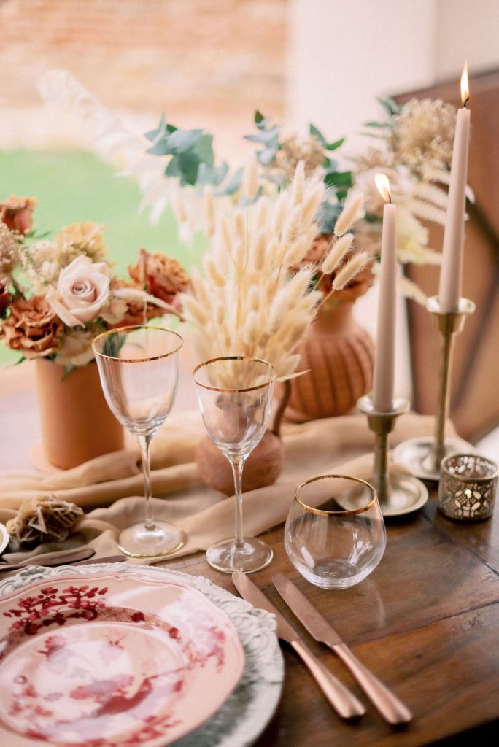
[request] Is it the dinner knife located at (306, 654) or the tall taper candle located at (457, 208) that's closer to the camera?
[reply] dinner knife
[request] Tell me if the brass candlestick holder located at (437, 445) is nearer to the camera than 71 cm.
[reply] No.
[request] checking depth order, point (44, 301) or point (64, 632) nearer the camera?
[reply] point (64, 632)
